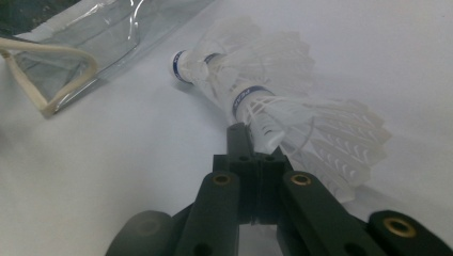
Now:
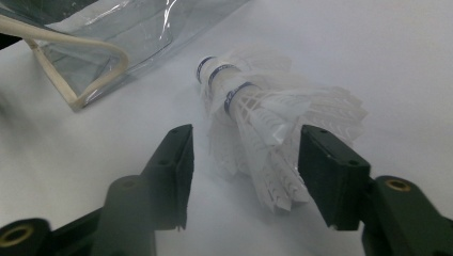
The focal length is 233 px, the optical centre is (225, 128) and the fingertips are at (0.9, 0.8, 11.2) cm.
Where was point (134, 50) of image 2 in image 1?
[103, 54]
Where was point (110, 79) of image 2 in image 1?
[80, 83]
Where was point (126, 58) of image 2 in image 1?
[96, 62]
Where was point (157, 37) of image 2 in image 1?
[125, 40]
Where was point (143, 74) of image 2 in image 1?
[114, 76]
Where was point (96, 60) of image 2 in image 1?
[67, 65]
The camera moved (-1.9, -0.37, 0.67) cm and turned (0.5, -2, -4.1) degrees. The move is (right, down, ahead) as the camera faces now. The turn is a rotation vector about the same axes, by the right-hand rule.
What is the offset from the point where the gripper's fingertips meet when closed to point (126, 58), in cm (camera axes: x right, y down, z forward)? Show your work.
In image 1: (96, 62)
Lens distortion: small, but there's too little parallax to triangulate reliably
Estimated depth ≈ 22.0 cm
Right of the camera = (x − centre x) × depth / focal length = (126 − 225) × 22.0 / 233 = -9.3 cm
Down from the camera = (y − centre y) × depth / focal length = (58 − 128) × 22.0 / 233 = -6.6 cm
Offset = (right, down, depth) − fingertips = (-9.3, -6.6, 22.0) − (0.9, 0.8, 11.2) = (-10.2, -7.4, 10.8) cm
Would closing now pinch that exact spot? no
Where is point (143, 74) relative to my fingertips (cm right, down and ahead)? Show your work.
In image 1: (114, 76)
Lens distortion: small, but there's too little parallax to triangulate reliably
Estimated depth ≈ 23.2 cm
Right of the camera = (x − centre x) × depth / focal length = (143 − 225) × 23.2 / 233 = -8.2 cm
Down from the camera = (y − centre y) × depth / focal length = (74 − 128) × 23.2 / 233 = -5.4 cm
Offset = (right, down, depth) − fingertips = (-8.2, -5.4, 23.2) − (0.9, 0.8, 11.2) = (-9.1, -6.2, 12.0) cm
Would closing now pinch that exact spot? no
